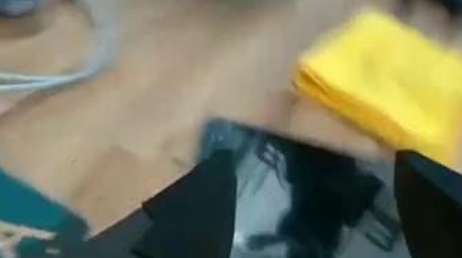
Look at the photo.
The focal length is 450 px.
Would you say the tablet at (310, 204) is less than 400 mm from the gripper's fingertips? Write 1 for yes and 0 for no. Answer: 1
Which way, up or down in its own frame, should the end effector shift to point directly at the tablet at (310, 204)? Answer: down
